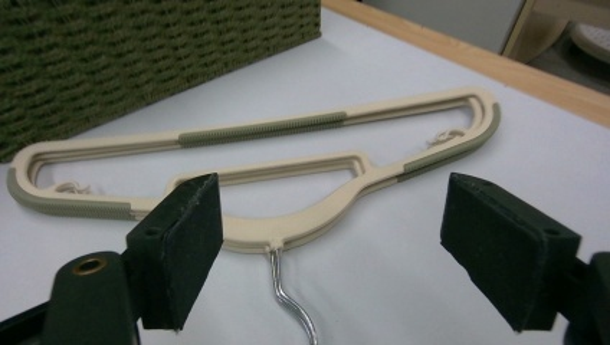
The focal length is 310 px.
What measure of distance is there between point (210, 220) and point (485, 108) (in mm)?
273

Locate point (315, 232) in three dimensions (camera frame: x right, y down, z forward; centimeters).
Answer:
(0.8, 4.1, 21.5)

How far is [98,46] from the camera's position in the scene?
0.882ft

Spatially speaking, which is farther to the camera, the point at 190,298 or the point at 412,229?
the point at 412,229

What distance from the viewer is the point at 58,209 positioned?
9.24 inches

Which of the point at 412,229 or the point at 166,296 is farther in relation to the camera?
the point at 412,229

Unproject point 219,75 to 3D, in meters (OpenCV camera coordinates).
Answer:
(-0.097, -0.111, 0.358)

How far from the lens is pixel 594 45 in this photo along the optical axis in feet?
4.426

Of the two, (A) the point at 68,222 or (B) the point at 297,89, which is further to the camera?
(B) the point at 297,89

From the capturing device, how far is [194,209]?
82mm

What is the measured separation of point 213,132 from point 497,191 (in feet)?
0.789

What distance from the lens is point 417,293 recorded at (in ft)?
0.610

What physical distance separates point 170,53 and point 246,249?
21.9cm

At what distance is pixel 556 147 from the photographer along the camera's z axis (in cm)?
26.1

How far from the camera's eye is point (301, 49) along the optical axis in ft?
1.301

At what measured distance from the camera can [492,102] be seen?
28.0cm

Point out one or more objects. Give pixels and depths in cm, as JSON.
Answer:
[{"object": "hook", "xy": [292, 302], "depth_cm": 18.5}, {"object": "basket", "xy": [146, 49], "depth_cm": 29.3}]

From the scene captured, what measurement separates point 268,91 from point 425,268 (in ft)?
0.764
